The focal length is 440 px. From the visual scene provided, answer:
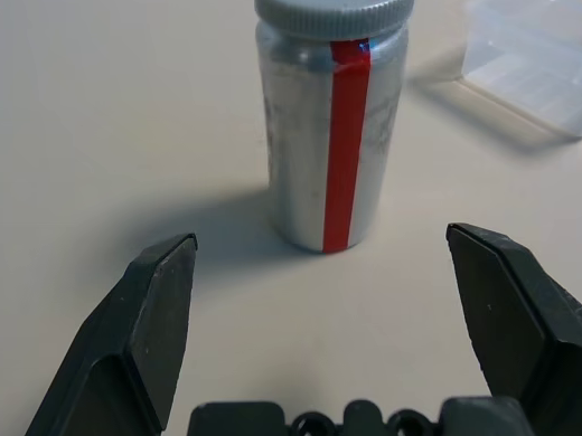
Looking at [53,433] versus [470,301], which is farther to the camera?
[470,301]

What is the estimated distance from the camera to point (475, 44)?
0.291 metres

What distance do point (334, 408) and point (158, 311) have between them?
0.312 feet

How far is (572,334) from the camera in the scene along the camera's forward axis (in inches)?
2.98

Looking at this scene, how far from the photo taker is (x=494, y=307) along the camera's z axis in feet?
0.317

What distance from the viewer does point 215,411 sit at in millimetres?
64

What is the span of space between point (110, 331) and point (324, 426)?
43 millimetres

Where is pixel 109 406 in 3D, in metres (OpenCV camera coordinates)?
(-0.032, 0.034, 0.077)

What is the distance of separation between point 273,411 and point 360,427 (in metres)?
0.013

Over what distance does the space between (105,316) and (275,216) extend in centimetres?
13.2

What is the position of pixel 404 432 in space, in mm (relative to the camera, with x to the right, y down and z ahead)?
(16, 31, 62)

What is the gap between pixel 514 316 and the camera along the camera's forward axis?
88 mm

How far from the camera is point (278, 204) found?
0.202 meters

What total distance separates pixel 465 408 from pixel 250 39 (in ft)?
1.111

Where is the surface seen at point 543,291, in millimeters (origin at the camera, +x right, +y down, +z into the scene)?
(50, 15, 86)

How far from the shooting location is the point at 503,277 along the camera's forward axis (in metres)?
0.093

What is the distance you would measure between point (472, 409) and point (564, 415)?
1.12 inches

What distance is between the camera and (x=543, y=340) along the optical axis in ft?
0.255

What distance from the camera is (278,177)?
18.7 cm
